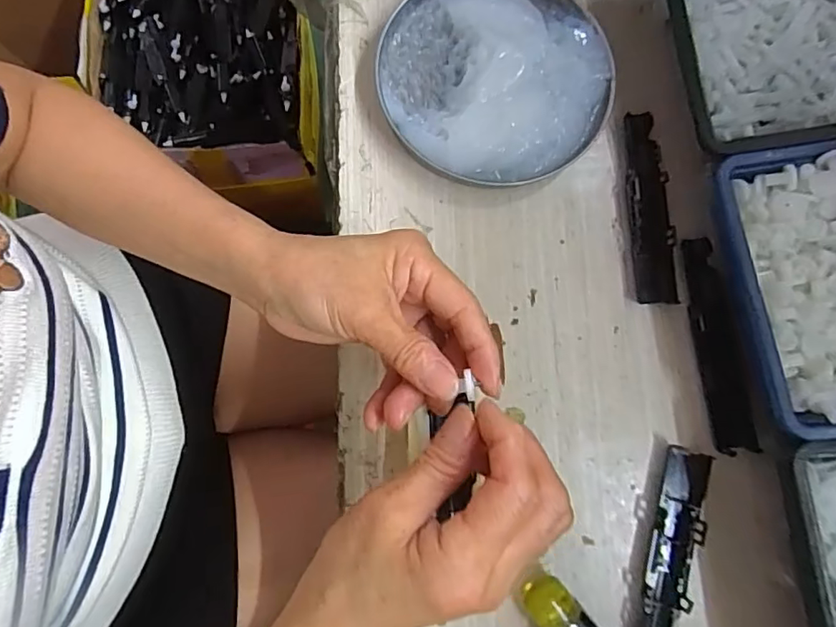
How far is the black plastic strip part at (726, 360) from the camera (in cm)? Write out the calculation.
Endpoints: (694, 238), (738, 452)
Actual size ≈ 12.7 cm
Apparent size = √((738 - 694)² + (452 - 238)²) = 218 px
Focal length ≈ 550 px
Distance = focal length × actual size / apparent size = 550 × 12.7 / 218 = 32.0 cm
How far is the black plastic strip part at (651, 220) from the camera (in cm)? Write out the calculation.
Endpoints: (642, 112), (656, 305)
Actual size ≈ 11.8 cm
Apparent size = √((656 - 642)² + (305 - 112)²) = 194 px
Distance = focal length × actual size / apparent size = 550 × 11.8 / 194 = 33.5 cm
